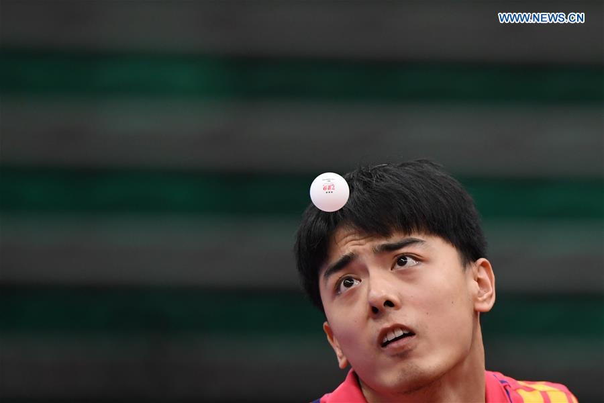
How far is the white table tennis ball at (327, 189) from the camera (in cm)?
641.4
